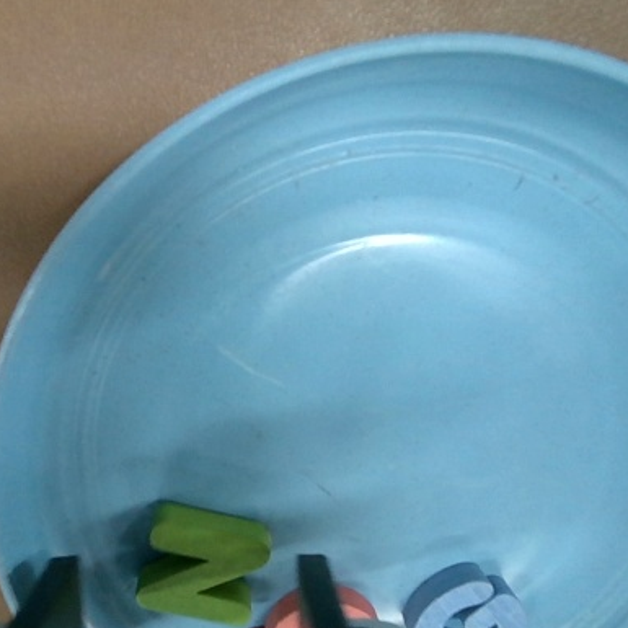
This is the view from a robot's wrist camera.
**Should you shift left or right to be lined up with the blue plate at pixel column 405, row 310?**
Pretty sure it's right.

